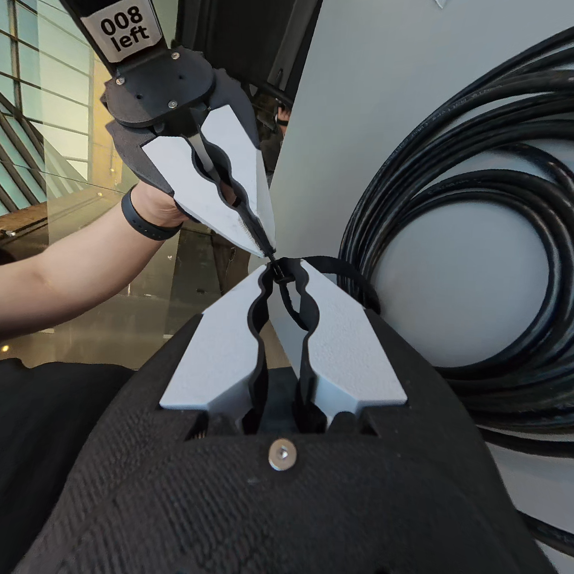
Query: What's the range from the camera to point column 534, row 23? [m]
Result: 0.139 m
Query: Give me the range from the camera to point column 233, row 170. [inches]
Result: 5.7 in
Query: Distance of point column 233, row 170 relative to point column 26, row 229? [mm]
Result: 6276 mm
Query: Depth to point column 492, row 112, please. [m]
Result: 0.142 m
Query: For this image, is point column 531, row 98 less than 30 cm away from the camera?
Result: Yes
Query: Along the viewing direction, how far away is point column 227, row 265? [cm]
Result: 475.9 cm
